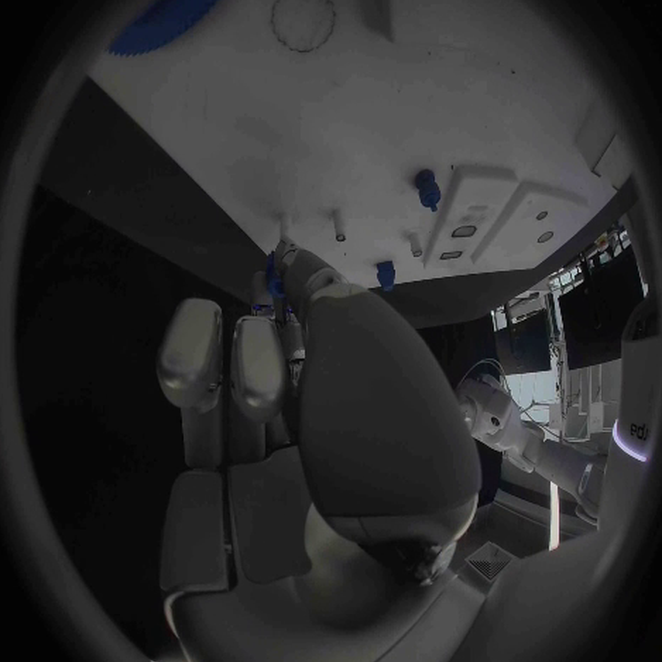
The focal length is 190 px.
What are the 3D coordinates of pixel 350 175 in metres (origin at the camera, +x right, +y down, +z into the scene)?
(0.013, -0.077, 0.102)

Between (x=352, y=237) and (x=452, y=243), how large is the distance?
99 millimetres

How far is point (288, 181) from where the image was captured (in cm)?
10.1

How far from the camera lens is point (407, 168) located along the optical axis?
0.096 metres

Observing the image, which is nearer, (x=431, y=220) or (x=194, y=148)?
(x=194, y=148)

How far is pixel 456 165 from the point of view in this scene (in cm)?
8.9

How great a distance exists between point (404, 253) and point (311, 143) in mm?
139

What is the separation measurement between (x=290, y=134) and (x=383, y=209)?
0.268ft

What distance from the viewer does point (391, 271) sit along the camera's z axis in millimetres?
197

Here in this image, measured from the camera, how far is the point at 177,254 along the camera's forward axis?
14.5 centimetres

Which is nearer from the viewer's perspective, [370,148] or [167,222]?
[370,148]

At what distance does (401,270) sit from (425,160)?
139 millimetres

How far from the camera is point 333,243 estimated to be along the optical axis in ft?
0.546

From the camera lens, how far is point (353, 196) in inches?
4.66

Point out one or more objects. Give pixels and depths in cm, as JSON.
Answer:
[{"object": "task board", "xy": [316, 136], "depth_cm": 7.7}]

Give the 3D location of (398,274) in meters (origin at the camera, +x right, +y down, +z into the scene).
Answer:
(0.088, -0.059, 0.233)

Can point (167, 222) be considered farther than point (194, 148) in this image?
Yes

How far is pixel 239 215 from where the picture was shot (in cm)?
11.9
